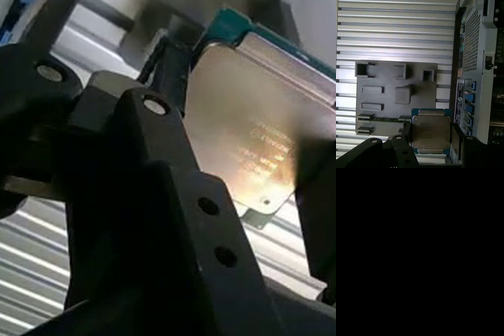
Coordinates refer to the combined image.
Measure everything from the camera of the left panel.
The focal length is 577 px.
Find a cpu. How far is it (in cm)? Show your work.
Pixel: (262, 125)
Edge pixels: (193, 60), (300, 149)
Apparent size = √((300 − 193)² + (149 − 60)²) = 139 px
Real size ≈ 3.5 cm
Depth = focal length × real size ÷ apparent size = 577 × 3.5 ÷ 139 = 14.5 cm
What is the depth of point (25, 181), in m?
0.101
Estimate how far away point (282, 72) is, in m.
0.137
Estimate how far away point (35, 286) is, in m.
0.487
